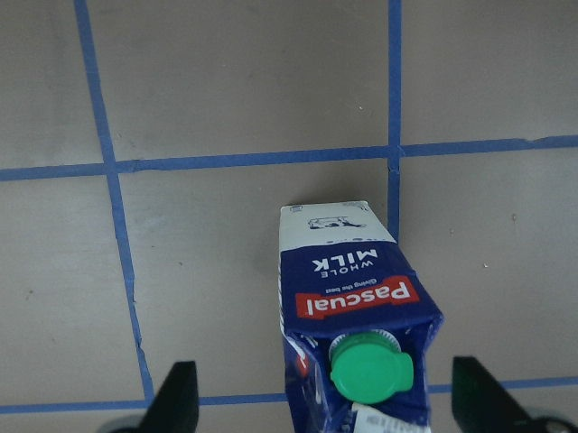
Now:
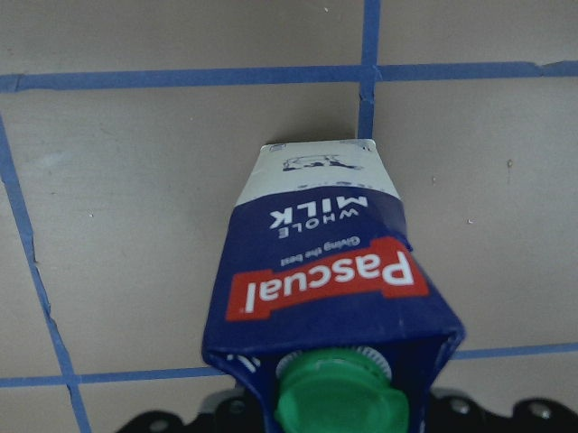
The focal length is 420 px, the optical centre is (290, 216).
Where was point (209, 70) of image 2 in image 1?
[274, 153]
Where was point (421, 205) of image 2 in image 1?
[442, 252]
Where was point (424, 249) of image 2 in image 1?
[447, 290]
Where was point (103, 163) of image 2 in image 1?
[192, 223]
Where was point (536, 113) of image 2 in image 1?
[531, 177]
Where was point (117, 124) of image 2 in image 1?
[205, 193]
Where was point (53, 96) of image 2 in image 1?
[160, 174]
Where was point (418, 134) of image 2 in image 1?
[436, 196]
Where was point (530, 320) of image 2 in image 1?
[548, 353]
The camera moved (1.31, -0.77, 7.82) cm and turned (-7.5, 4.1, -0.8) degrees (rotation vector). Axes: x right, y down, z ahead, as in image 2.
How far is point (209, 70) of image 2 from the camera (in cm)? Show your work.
In image 1: (274, 153)
Lens distortion: small
Corrected for the turn = (274, 153) rotated by (7.5, -4.1, 0.8) degrees = (244, 94)
Disparity in x = 244 - 209 = 35 px
Pixels from centre = 244 - 290 = -46 px
Depth = (focal length * move right - pixels from centre * move ahead) / disparity = (420 * 1.31 - (-46) * 7.82) / 35 = (550.2 - (-359.72)) / 35 = 909.92 / 35 = 26.0 cm
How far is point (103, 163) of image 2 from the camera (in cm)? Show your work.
In image 1: (192, 223)
Lens distortion: small
Corrected for the turn = (192, 223) rotated by (7.5, -4.1, 0.8) degrees = (159, 166)
Disparity in x = 159 - 103 = 56 px
Pixels from centre = 159 - 290 = -131 px
Depth = (focal length * move right - pixels from centre * move ahead) / disparity = (420 * 1.31 - (-131) * 7.82) / 56 = (550.2 - (-1024.42)) / 56 = 1574.62 / 56 = 28.1 cm
